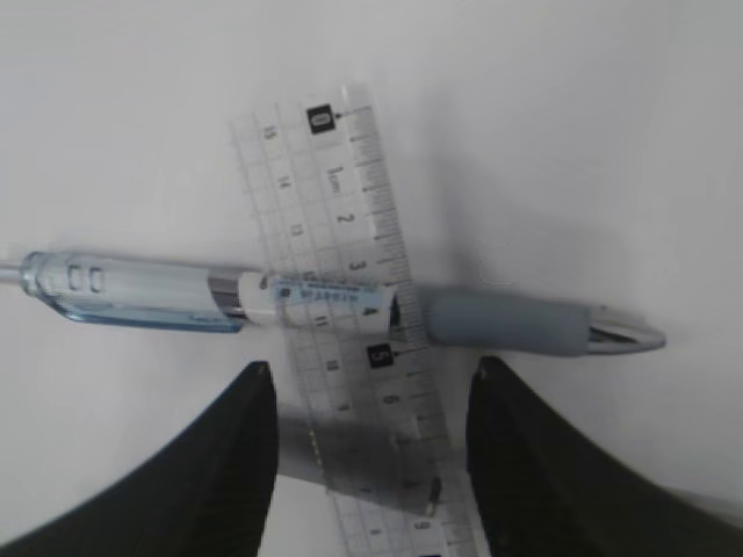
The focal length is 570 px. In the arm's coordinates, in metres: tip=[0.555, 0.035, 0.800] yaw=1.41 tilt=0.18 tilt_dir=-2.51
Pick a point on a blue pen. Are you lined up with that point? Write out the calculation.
Blue pen: at (325, 308)
Going straight down, the gripper lands at: (371, 364)
Error right in the picture ≈ -0.009 m
Error up in the picture ≈ 0.015 m
Picture right, in the arm's axes = (cos(yaw), sin(yaw)) = (cos(1.41), sin(1.41)) = (0.160, 0.987)
Picture up, in the arm's axes = (-sin(yaw), cos(yaw)) = (-0.987, 0.160)
Move = error right * picture right + error up * picture up = -0.009 * (0.160, 0.987) + 0.015 * (-0.987, 0.160) = (-0.016, -0.006) m
Goal = tip + move = (0.555, 0.035) + (-0.016, -0.006) = (0.539, 0.029) m
Distance to move = sqrt((-0.016)^2 + (-0.006)^2) = 0.017 m
Lined up (within 0.02 m)? 0.017 < 0.02, so yes
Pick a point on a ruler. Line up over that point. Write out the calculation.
Ruler: at (347, 312)
Going straight down, the gripper lands at: (371, 364)
Error right in the picture ≈ -0.004 m
Error up in the picture ≈ 0.014 m
Picture right, in the arm's axes = (cos(yaw), sin(yaw)) = (cos(1.41), sin(1.41)) = (0.160, 0.987)
Picture up, in the arm's axes = (-sin(yaw), cos(yaw)) = (-0.987, 0.160)
Move = error right * picture right + error up * picture up = -0.004 * (0.160, 0.987) + 0.014 * (-0.987, 0.160) = (-0.014, -0.002) m
Goal = tip + move = (0.555, 0.035) + (-0.014, -0.002) = (0.541, 0.033) m
Distance to move = sqrt((-0.014)^2 + (-0.002)^2) = 0.014 m
Lined up already (within 0.02 m)? 0.014 < 0.02, so yes
